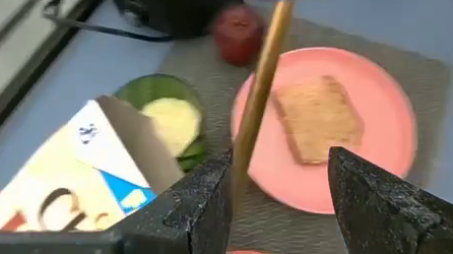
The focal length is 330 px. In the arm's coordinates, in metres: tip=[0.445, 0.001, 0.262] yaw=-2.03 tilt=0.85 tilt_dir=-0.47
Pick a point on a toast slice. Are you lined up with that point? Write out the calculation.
Toast slice: pixel (321, 120)
Where the gripper would land if it went straight down: (267, 246)
Error right in the picture: about 0.063 m
Error up in the picture: about 0.132 m
Picture right, in the arm's axes = (cos(yaw), sin(yaw)) = (cos(-2.03), sin(-2.03)) = (-0.443, -0.896)
Picture up, in the arm's axes = (-sin(yaw), cos(yaw)) = (0.896, -0.443)
Move = error right * picture right + error up * picture up = 0.063 * (-0.443, -0.896) + 0.132 * (0.896, -0.443) = (0.090, -0.115) m
Goal = tip + move = (0.445, 0.001) + (0.090, -0.115) = (0.535, -0.114) m
Length of the move = sqrt(0.090^2 + (-0.115)^2) = 0.146 m
Lined up (within 0.02 m)? 0.146 >= 0.02, so no
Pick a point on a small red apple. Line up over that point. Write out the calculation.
Small red apple: pixel (238, 32)
Where the gripper would land if it went straight down: (267, 246)
Error right in the picture: about -0.032 m
Error up in the picture: about 0.221 m
Picture right, in the arm's axes = (cos(yaw), sin(yaw)) = (cos(-2.03), sin(-2.03)) = (-0.443, -0.896)
Picture up, in the arm's axes = (-sin(yaw), cos(yaw)) = (0.896, -0.443)
Move = error right * picture right + error up * picture up = -0.032 * (-0.443, -0.896) + 0.221 * (0.896, -0.443) = (0.212, -0.069) m
Goal = tip + move = (0.445, 0.001) + (0.212, -0.069) = (0.657, -0.068) m
Length of the move = sqrt(0.212^2 + (-0.069)^2) = 0.223 m
Lined up before moving (within 0.02 m)? 0.223 >= 0.02, so no
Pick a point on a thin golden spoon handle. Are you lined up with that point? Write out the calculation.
Thin golden spoon handle: pixel (271, 49)
Where the gripper would land if it went straight down: (267, 246)
Error right in the picture: about -0.006 m
Error up in the picture: about 0.033 m
Picture right, in the arm's axes = (cos(yaw), sin(yaw)) = (cos(-2.03), sin(-2.03)) = (-0.443, -0.896)
Picture up, in the arm's axes = (-sin(yaw), cos(yaw)) = (0.896, -0.443)
Move = error right * picture right + error up * picture up = -0.006 * (-0.443, -0.896) + 0.033 * (0.896, -0.443) = (0.032, -0.009) m
Goal = tip + move = (0.445, 0.001) + (0.032, -0.009) = (0.477, -0.008) m
Length of the move = sqrt(0.032^2 + (-0.009)^2) = 0.033 m
Lined up (within 0.02 m)? 0.033 >= 0.02, so no
